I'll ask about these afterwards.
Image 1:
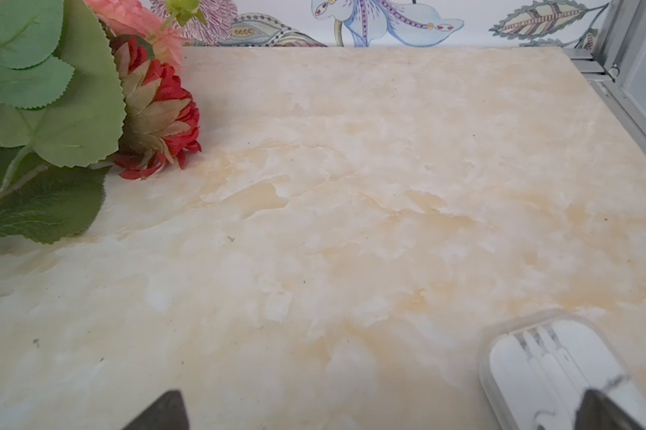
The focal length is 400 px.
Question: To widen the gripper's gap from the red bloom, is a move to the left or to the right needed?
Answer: right

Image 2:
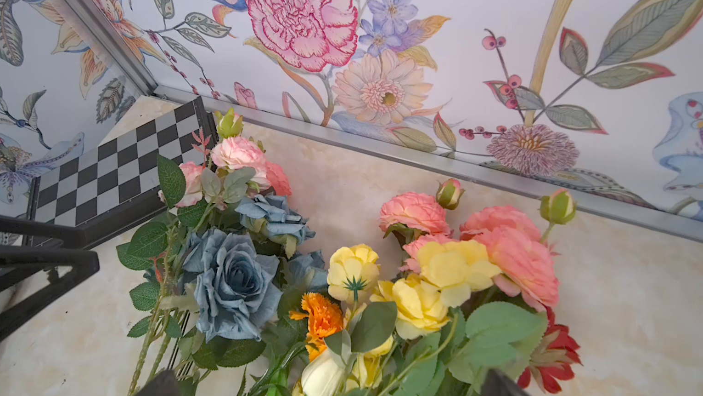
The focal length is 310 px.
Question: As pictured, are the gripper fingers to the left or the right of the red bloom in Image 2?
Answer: left

